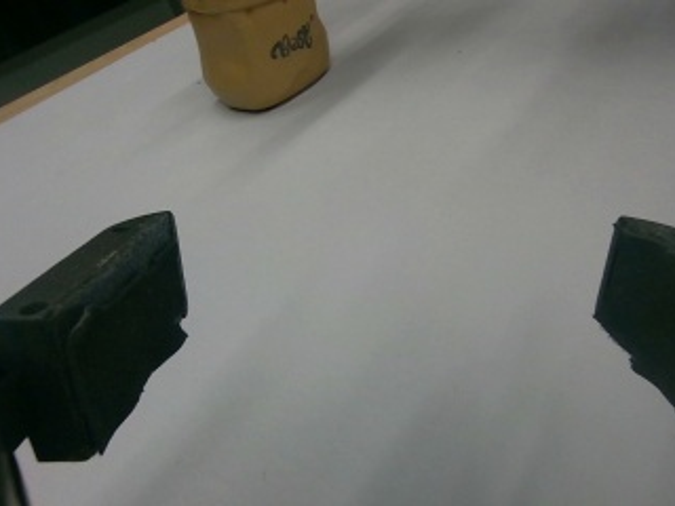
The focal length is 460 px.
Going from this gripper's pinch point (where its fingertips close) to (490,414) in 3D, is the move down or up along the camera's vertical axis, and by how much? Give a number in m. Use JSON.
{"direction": "down", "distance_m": 0.042}

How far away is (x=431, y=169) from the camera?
220mm

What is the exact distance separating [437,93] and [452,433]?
201 millimetres

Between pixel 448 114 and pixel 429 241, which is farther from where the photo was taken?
pixel 448 114

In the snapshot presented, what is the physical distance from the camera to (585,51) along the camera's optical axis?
270mm

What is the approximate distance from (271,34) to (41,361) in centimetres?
24.2

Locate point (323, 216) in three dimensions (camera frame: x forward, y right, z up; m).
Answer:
(0.213, -0.006, 0.017)

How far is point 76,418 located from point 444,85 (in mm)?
261

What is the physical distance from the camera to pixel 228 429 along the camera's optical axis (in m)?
0.148

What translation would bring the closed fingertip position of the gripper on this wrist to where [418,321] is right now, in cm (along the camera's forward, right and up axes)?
(5.0, 1.4, -1.8)

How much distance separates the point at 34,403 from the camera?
0.067m

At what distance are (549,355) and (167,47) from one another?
407 mm

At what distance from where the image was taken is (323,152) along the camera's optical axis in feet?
0.814

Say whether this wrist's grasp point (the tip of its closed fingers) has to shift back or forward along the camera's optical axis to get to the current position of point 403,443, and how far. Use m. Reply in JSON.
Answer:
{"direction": "forward", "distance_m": 0.022}

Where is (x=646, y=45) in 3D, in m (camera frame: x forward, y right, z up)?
(0.262, 0.184, 0.124)

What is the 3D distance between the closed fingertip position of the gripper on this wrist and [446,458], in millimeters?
57

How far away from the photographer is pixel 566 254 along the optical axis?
0.556 feet

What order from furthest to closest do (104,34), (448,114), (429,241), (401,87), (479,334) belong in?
(104,34), (401,87), (448,114), (429,241), (479,334)

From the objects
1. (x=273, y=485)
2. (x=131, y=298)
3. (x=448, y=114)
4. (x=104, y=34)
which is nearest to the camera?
(x=131, y=298)

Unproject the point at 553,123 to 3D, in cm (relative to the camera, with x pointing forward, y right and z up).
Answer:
(22.7, 11.0, 6.6)

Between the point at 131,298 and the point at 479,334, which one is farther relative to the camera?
the point at 479,334

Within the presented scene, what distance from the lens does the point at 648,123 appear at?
21.3cm

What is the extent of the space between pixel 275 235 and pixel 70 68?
1.682 m

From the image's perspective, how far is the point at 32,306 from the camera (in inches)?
2.63

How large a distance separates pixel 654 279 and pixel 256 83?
0.248 meters

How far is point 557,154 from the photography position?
210mm

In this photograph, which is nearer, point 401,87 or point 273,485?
point 273,485
